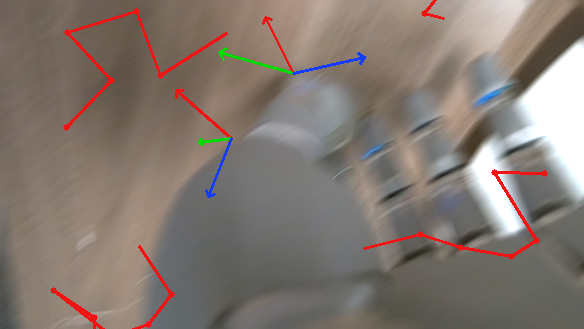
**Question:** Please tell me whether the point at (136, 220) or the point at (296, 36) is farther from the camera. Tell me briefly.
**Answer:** The more distant is the point at (136, 220).

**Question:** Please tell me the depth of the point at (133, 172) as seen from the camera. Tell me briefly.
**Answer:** Approximately 167 mm.

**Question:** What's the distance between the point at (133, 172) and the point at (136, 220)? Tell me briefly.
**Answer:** My estimate is 32 mm.

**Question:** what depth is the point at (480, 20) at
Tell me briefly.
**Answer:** Somewhere near 148 mm.

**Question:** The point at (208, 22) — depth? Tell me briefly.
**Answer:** It's about 131 mm away.

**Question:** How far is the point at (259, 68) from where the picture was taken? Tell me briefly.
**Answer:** Maybe 145 mm.

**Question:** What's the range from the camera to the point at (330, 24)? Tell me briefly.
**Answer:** It's 137 mm away.

